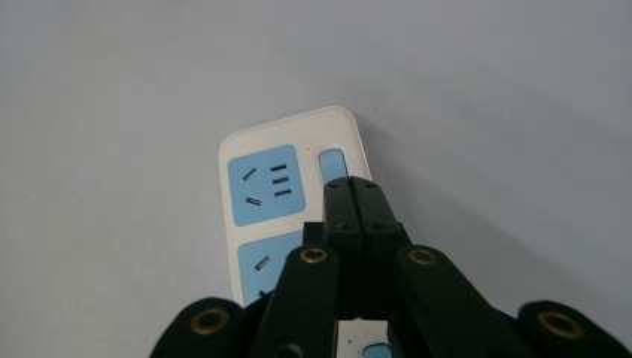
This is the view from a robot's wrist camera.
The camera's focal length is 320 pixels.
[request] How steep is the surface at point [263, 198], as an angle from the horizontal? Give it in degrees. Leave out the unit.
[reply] 1
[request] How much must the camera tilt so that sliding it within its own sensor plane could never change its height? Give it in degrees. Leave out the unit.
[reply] 19
